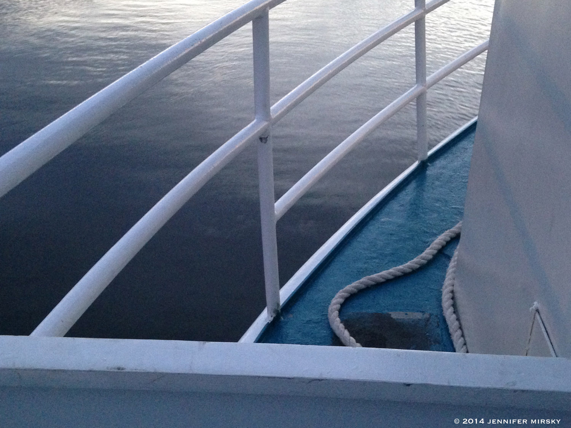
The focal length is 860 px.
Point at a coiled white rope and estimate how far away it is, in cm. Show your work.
Position in the image: (399, 272)
Opposite edges: (327, 316), (454, 275)
Size in the image = sqrt((454 - 327)^2 + (316 - 275)^2) = 133 px
Real size ≈ 45.0 cm
Depth = focal length * real size / size in the image = 860 * 45.0 / 133 = 291.0 cm
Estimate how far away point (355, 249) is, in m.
3.248
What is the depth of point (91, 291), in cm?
188.7
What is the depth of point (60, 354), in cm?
162.7
